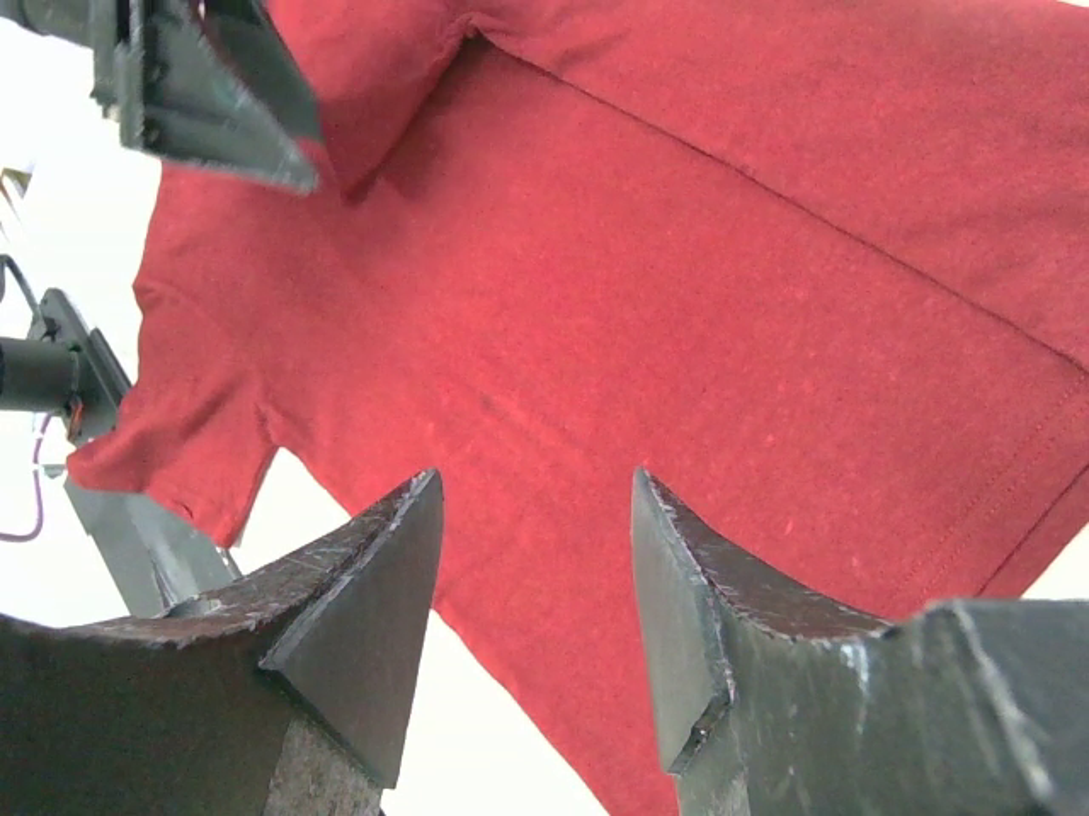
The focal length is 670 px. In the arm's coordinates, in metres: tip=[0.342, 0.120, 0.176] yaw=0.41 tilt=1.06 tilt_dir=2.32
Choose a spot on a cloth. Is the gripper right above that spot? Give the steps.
Cloth: at (550, 298)
Going straight down, the gripper lands at: (742, 475)
Gap right in the image ≈ -0.096 m
Gap up in the image ≈ 0.088 m
Image right, in the arm's axes = (cos(yaw), sin(yaw)) = (cos(0.41), sin(0.41)) = (0.917, 0.399)
Image up, in the arm's axes = (-sin(yaw), cos(yaw)) = (-0.399, 0.917)
Move = gap right × image right + gap up × image up = -0.096 × (0.917, 0.399) + 0.088 × (-0.399, 0.917) = (-0.123, 0.042) m
New position = tip + move = (0.342, 0.120) + (-0.123, 0.042) = (0.219, 0.162) m
Length of the move = √((-0.123)² + 0.042²) = 0.130 m
Lined up (within 0.02 m)? 0.130 ≥ 0.02, so no
